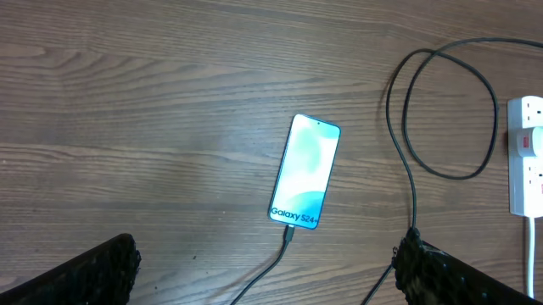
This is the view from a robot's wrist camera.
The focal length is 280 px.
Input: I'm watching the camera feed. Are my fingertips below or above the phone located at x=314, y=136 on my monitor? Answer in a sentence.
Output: In the shot, the fingertips are below the phone located at x=314, y=136.
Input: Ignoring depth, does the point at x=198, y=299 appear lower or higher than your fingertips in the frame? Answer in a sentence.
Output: In the frame, the point at x=198, y=299 appears lower than the fingertips.
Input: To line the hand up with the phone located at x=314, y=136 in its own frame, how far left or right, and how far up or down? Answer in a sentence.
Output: To center the phone located at x=314, y=136 on the tool axis, the gripper moves 6.2 centimetres right and 8.5 centimetres down.
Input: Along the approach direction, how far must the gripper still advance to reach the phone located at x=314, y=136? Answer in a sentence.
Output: In the gripper's forward direction, the gap from the tips to the phone measures 30.4 centimetres.
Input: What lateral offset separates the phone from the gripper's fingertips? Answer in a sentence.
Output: Seen from the wrist camera, the phone is offset from the fingertips by 6.2 centimetres right.
